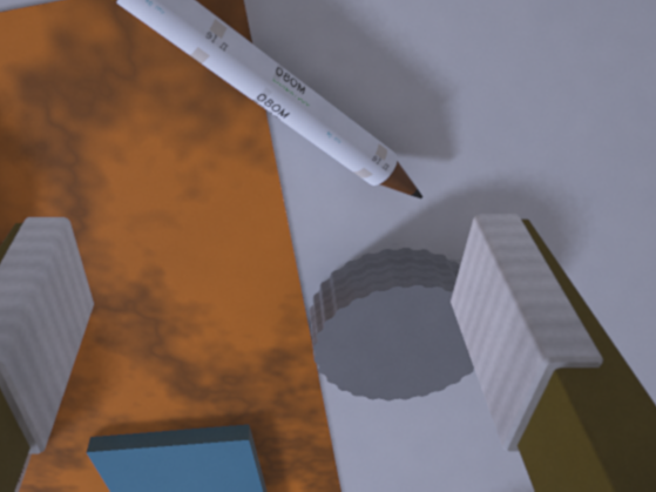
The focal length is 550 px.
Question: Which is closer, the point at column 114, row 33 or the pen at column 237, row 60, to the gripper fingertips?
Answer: pen at column 237, row 60

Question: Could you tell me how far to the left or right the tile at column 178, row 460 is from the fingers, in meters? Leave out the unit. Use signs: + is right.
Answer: -0.038

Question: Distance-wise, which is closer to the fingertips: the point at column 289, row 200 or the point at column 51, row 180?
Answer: point at column 289, row 200

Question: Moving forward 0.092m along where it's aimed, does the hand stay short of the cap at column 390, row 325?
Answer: Nope

